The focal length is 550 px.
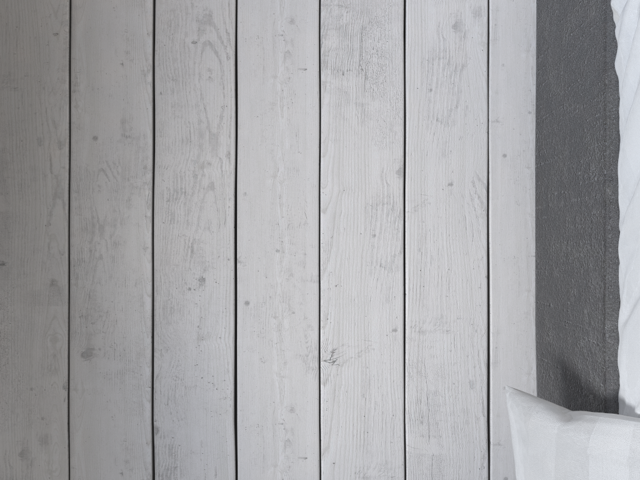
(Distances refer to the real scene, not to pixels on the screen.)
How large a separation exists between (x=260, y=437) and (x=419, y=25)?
910 mm

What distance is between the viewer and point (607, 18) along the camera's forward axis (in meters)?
0.83

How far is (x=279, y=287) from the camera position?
1.14 meters

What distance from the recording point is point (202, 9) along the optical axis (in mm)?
1145

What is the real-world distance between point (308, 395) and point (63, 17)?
0.93m

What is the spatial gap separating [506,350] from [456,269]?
198 mm

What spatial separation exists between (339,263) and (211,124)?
390 mm

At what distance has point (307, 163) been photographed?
45.1 inches

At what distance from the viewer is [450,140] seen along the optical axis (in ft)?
3.76

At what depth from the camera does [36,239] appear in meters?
1.14

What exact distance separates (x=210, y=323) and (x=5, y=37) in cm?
73

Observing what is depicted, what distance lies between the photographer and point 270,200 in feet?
3.75

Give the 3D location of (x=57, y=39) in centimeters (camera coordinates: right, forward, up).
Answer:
(-54, 115, 41)

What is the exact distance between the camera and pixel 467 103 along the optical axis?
1.15 metres

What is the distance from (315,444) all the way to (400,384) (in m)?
0.21

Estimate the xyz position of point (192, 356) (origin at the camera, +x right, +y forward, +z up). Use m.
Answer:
(-0.26, 1.14, -0.24)

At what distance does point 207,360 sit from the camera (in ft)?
3.75

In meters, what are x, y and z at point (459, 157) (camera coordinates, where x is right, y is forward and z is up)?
(0.29, 1.14, 0.17)
